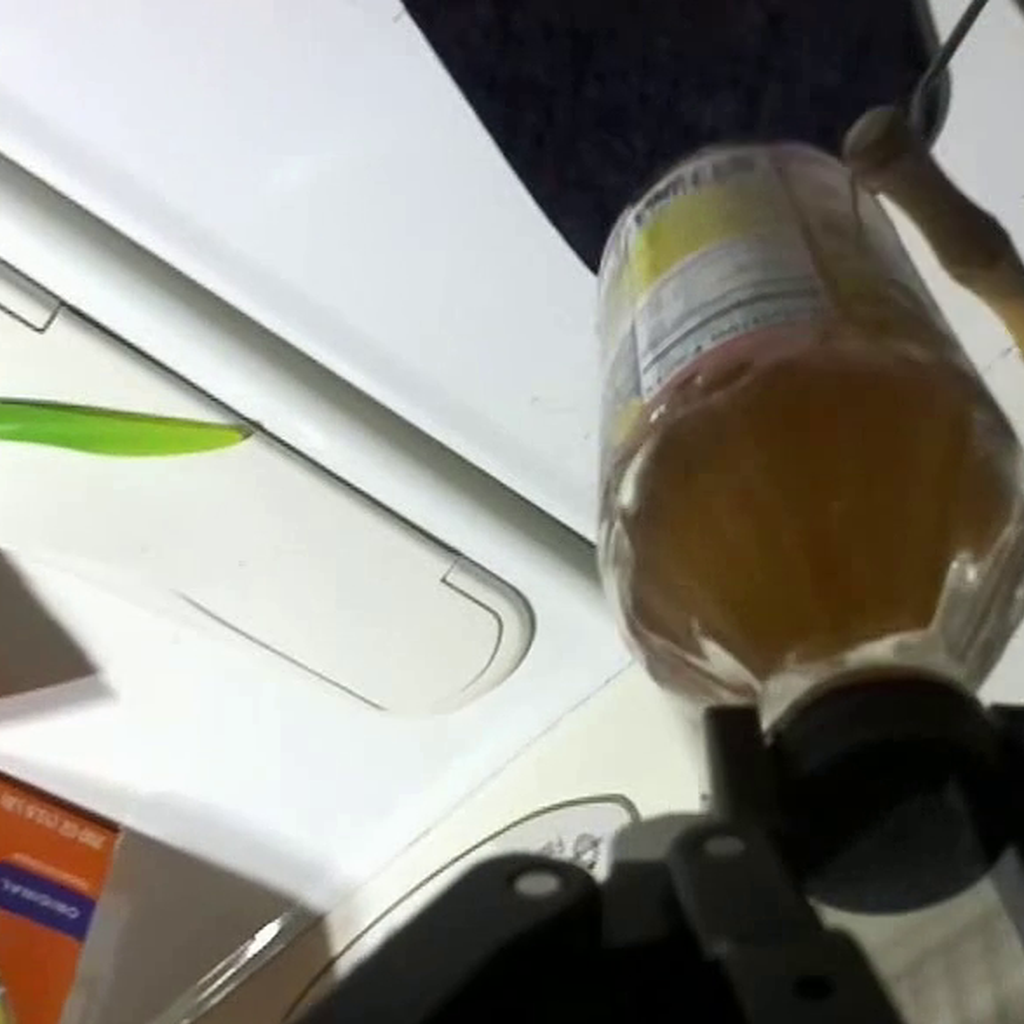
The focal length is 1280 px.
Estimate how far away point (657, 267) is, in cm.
23.3
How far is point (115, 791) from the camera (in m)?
0.728
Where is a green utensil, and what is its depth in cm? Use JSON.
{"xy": [33, 425], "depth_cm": 55.3}
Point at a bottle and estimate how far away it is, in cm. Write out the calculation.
Position in the image: (814, 497)
Opposite edges: (599, 454), (990, 397)
Apparent size = sqrt((990 - 599)^2 + (454 - 397)^2) = 395 px
Physical size ≈ 6.1 cm
Depth = focal length * physical size / apparent size = 1280 * 6.1 / 395 = 19.8 cm
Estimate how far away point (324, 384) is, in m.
0.556
